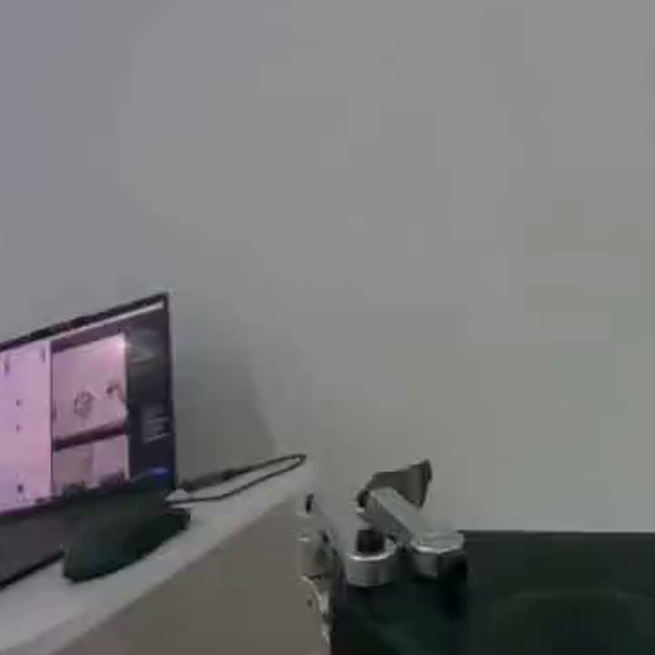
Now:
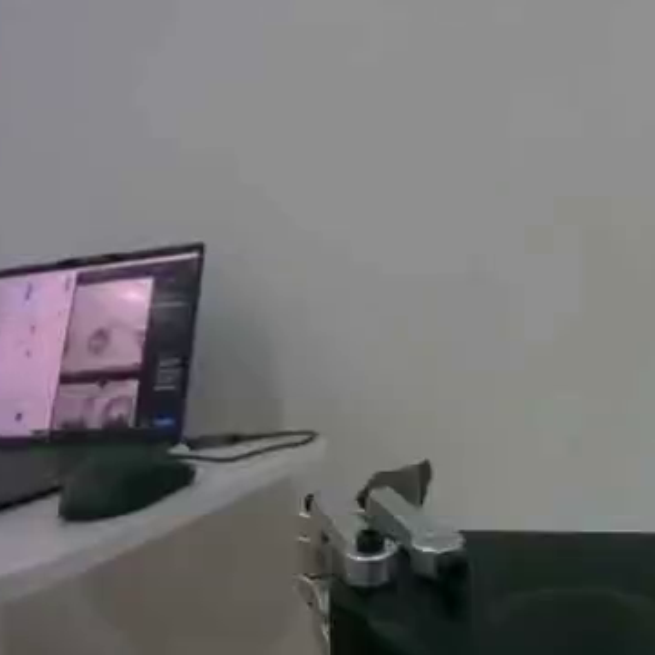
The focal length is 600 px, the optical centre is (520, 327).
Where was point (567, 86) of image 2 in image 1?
[489, 80]
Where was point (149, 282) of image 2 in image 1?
[121, 338]
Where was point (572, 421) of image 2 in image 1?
[549, 402]
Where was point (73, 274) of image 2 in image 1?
[46, 344]
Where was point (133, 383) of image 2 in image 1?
[122, 438]
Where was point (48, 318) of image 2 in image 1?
[30, 390]
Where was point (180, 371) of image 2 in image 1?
[166, 418]
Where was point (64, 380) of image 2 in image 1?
[56, 446]
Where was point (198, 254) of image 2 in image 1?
[163, 304]
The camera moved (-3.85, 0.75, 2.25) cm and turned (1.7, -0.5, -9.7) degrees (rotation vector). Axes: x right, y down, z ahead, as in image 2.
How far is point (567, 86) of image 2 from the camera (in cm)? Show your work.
Match in image 1: (489, 80)
Lens distortion: small
Without the rotation = (489, 80) rotated by (-1.7, 0.5, 9.7) degrees = (535, 99)
Shift in x = 535 - 567 = -32 px
Pixels from centre = 535 - 520 = 15 px
Depth = (focal length * move right - pixels from centre * move ahead) / shift = (600 * (-3.85) - 15 * 2.25) / (-32) = (-2310 - 33.75) / (-32) = -2343.75 / (-32) = 73.2 cm
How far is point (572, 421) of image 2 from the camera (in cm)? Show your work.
Match in image 1: (549, 402)
Lens distortion: small
Without the rotation = (549, 402) rotated by (-1.7, 0.5, 9.7) degrees = (540, 424)
Shift in x = 540 - 572 = -32 px
Pixels from centre = 540 - 520 = 20 px
Depth = (focal length * move right - pixels from centre * move ahead) / shift = (600 * (-3.85) - 20 * 2.25) / (-32) = (-2310 - 45) / (-32) = -2355 / (-32) = 73.6 cm
